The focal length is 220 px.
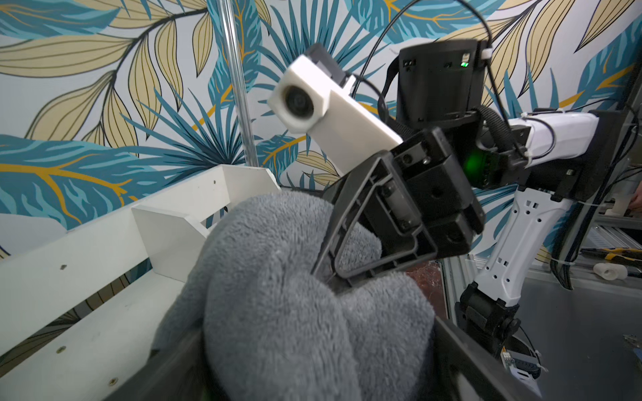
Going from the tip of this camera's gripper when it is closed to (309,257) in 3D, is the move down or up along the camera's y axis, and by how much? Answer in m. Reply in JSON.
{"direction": "up", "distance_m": 0.029}

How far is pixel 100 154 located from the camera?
0.479 metres

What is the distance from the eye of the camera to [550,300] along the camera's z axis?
22.97 inches

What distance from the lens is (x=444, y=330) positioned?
0.078 metres

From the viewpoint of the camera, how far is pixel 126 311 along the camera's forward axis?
30.5cm

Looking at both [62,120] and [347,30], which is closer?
[62,120]

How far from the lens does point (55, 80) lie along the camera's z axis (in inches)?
16.08

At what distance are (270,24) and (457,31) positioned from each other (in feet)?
1.723

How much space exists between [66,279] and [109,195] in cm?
30.5

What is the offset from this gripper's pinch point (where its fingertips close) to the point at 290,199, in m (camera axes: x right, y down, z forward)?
(-0.013, -0.050, 0.002)

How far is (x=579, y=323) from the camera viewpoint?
0.526 meters

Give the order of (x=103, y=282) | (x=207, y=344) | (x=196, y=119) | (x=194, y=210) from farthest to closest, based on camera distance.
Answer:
(x=196, y=119) → (x=194, y=210) → (x=103, y=282) → (x=207, y=344)

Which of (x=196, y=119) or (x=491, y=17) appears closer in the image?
(x=491, y=17)

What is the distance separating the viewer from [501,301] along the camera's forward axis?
399mm

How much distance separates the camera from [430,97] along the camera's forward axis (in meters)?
0.179

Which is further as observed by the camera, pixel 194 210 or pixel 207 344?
pixel 194 210

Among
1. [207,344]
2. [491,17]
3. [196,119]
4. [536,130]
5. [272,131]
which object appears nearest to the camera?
[207,344]

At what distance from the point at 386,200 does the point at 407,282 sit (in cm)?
5.4

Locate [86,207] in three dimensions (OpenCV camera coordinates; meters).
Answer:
(-0.485, 0.016, 0.464)

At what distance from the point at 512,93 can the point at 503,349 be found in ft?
1.827

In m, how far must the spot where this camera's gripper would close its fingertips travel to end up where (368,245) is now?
0.043

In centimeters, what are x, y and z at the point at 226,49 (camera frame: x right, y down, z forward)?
(-31.1, -46.7, 74.3)

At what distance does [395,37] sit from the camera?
0.593 metres

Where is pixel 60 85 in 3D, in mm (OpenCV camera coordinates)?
(-482, -199, 416)

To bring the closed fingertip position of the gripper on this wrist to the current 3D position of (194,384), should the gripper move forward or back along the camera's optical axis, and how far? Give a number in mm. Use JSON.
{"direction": "back", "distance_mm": 24}

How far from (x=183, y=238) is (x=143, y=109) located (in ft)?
1.380

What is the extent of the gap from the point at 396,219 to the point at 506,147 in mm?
141
